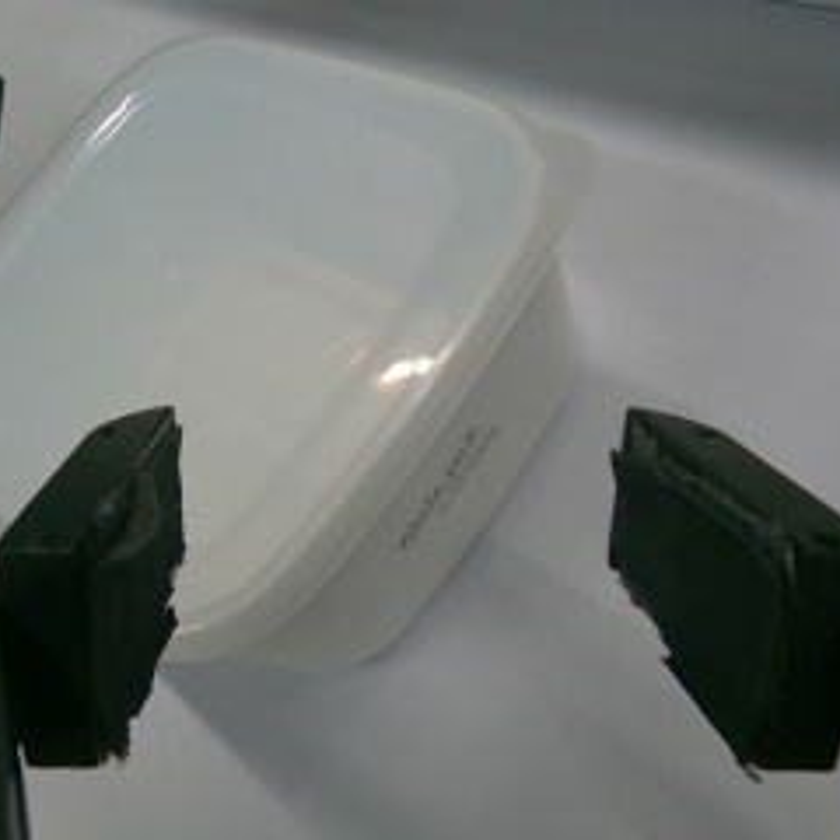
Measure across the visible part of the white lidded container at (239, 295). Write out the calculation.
Actual size ≈ 13.4 cm
Opposite edges: (56, 148), (498, 503)
Apparent size = √((498 - 56)² + (503 - 148)²) = 567 px
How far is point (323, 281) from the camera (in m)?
0.133
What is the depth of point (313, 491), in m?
0.117
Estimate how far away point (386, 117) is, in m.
0.141
